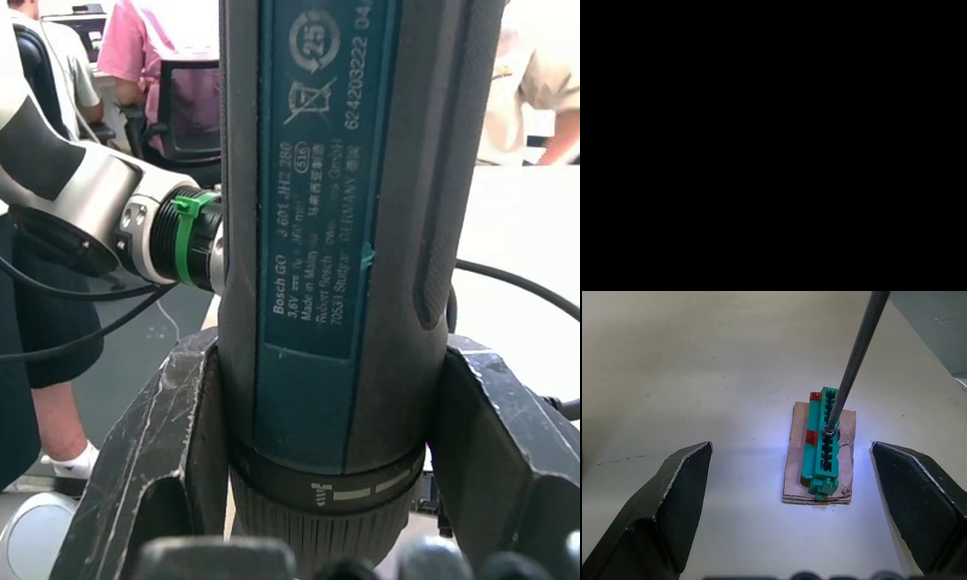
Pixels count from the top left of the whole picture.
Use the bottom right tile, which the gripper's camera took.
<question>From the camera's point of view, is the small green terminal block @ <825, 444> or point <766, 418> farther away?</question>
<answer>point <766, 418></answer>
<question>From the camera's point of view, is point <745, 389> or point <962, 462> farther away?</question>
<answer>point <745, 389></answer>
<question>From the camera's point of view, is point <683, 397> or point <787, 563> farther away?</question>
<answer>point <683, 397></answer>
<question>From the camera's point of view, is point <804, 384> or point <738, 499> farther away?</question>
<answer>point <804, 384></answer>
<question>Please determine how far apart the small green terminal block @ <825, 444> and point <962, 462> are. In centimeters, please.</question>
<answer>roughly 5.8cm</answer>
